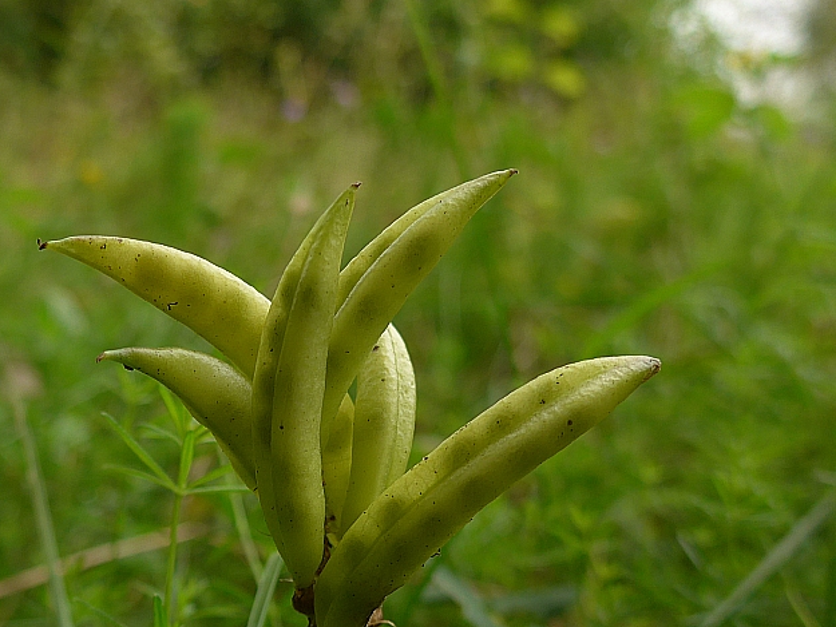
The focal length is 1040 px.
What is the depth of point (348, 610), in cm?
9.0
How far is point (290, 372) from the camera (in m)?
0.089
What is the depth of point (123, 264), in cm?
9.4
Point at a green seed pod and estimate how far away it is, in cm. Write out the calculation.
Location: (297, 393)
Endpoints: (297, 584), (345, 190)
Span in the image = √((345 - 297)² + (584 - 190)²) = 397 px
Physical span ≈ 3.4 cm
Depth = focal length × physical span / span in the image = 1040 × 3.4 / 397 = 8.9 cm
